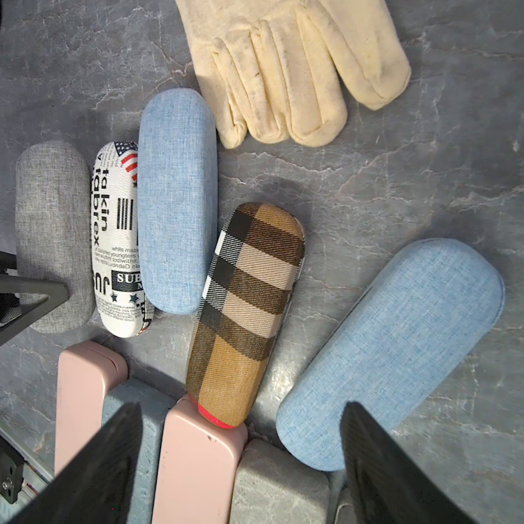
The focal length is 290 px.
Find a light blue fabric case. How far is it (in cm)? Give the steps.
Position in the image: (429, 306)
Edges: (293, 455), (477, 253)
Apparent size = sqrt((477 - 293)^2 + (455 - 253)^2) = 273 px
Actual size: about 15.9 cm
Depth = focal length * actual size / apparent size = 290 * 15.9 / 273 = 16.9 cm
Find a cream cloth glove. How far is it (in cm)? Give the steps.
Position in the image: (266, 51)
Edges: (196, 74), (409, 74)
Apparent size = 409 - 196 = 213 px
Actual size: about 14.6 cm
Depth = focal length * actual size / apparent size = 290 * 14.6 / 213 = 19.9 cm
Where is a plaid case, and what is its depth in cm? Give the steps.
Position in the image: (257, 259)
Edges: (204, 416), (275, 206)
Apparent size = sqrt((275 - 204)^2 + (416 - 206)^2) = 222 px
Actual size: about 15.3 cm
Depth = focal length * actual size / apparent size = 290 * 15.3 / 222 = 20.0 cm
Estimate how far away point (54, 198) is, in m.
0.238
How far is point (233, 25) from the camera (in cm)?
21.2
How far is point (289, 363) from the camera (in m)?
0.225
